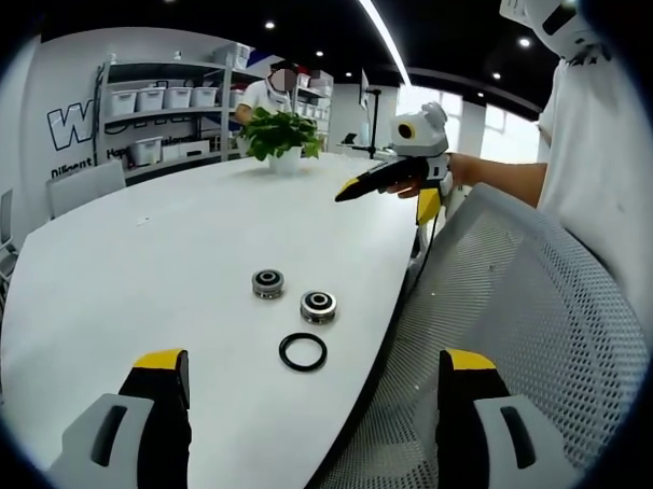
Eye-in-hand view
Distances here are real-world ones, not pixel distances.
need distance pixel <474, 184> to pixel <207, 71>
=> About 295.1 cm.
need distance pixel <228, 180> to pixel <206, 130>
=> About 222.8 cm.
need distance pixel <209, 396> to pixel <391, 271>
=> About 30.6 cm.
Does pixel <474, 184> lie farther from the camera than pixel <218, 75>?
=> No.
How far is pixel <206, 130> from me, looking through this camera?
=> About 234.0 cm.
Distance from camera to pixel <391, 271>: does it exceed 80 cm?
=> No.
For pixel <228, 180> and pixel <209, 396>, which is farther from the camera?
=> Pixel <228, 180>.
